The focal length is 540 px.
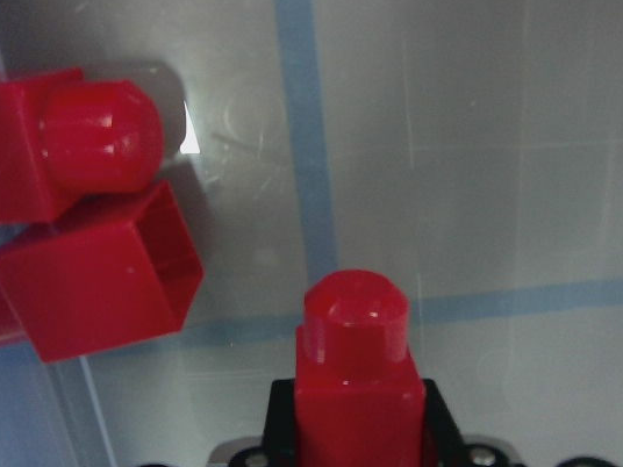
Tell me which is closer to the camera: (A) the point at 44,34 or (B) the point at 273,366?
(A) the point at 44,34

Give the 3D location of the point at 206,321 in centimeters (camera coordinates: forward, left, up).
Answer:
(17.4, 3.4, -2.8)

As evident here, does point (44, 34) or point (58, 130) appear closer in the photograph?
point (58, 130)

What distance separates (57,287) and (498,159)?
0.401ft

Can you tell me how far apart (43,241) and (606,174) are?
15.4 cm

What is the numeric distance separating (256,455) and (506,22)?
0.12m

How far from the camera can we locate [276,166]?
15.5 centimetres

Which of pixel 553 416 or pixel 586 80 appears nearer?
pixel 586 80

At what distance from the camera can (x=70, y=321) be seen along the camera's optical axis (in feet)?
0.42

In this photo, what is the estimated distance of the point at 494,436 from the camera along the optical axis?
0.20m

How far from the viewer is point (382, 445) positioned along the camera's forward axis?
125 millimetres

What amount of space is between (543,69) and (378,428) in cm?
10.4

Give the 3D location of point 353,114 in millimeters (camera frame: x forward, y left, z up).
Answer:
(150, -12, 33)

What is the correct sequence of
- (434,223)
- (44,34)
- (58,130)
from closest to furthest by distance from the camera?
(58,130) → (44,34) → (434,223)

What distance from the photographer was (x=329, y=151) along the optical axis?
154 mm

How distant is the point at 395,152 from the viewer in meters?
0.15

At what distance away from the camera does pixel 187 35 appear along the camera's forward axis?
140mm

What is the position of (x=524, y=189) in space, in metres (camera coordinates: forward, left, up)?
(0.160, -0.063, 0.013)

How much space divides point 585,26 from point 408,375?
0.10 m

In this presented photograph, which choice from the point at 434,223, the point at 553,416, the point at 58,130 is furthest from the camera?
the point at 553,416

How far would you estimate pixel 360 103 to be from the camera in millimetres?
149

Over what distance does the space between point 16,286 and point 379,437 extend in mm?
91

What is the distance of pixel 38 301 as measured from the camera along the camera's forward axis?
128 millimetres
